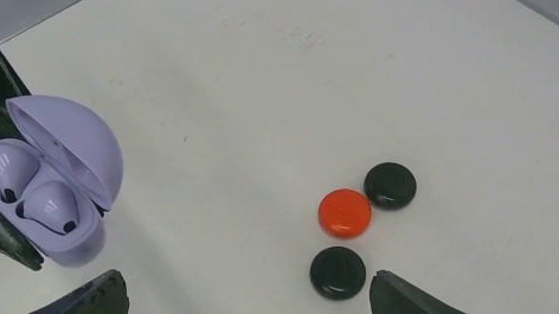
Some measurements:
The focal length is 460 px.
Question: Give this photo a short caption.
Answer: Earbuds and three round discs on a pale surface

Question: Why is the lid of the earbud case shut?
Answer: It isn't shut; the lid is open.

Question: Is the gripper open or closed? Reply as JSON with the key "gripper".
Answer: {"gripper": "open"}

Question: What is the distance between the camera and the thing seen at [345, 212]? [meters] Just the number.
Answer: 0.42

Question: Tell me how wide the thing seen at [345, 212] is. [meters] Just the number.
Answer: 0.05

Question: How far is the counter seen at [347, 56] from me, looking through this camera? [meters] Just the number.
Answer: 0.54

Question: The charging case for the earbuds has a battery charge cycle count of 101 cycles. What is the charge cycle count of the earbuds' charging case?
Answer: 101 cycles

